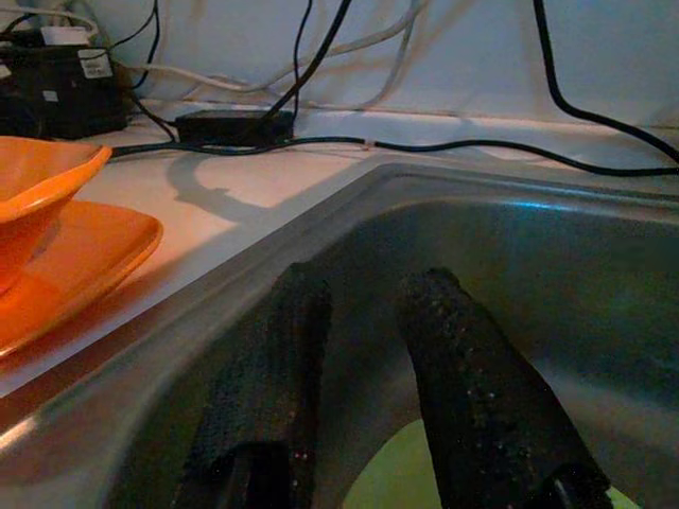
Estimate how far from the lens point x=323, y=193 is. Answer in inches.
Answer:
Approx. 13.2in
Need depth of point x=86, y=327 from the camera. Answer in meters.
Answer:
Approx. 0.186m
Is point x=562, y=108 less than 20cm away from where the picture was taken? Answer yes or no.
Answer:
No
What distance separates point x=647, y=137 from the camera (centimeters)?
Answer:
Approx. 31.6cm
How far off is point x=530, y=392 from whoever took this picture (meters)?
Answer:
Approx. 0.062m
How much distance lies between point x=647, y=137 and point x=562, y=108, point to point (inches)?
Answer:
Approx. 2.9in
